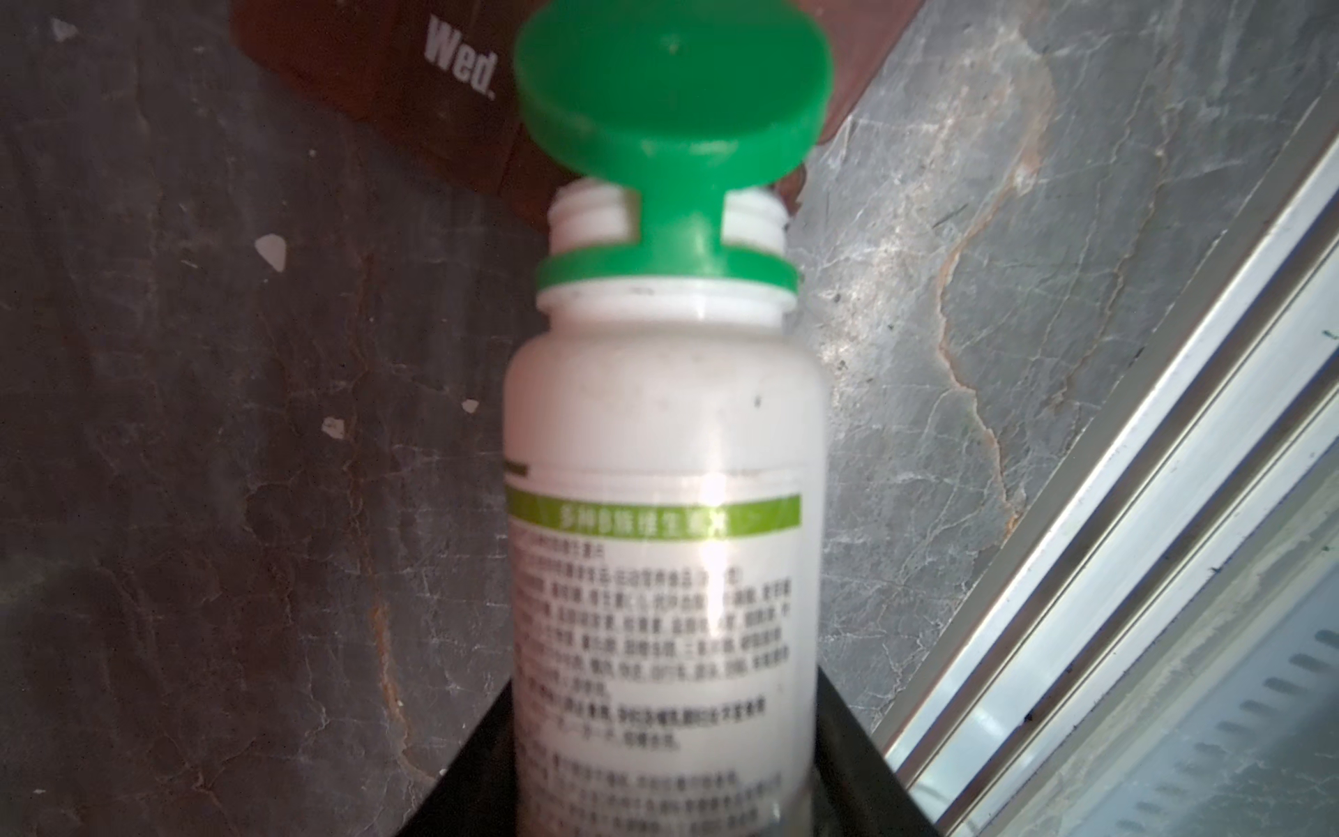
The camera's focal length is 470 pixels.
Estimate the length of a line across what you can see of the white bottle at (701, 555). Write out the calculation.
True span ≈ 4.1 cm
Edge pixels: (512, 555), (819, 555)
Span in pixels = 819 - 512 = 307 px
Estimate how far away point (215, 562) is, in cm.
16.2
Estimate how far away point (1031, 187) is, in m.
0.119
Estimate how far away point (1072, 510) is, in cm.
14.8
